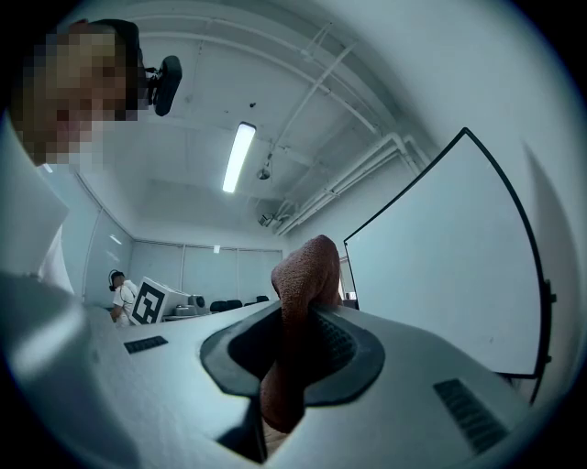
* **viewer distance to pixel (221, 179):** 2.77 m
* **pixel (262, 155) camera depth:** 2.39 m
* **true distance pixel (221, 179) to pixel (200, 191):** 0.85 m
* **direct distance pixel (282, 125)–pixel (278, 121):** 0.09 m
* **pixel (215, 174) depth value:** 2.59 m
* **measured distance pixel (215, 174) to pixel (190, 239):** 1.54 m
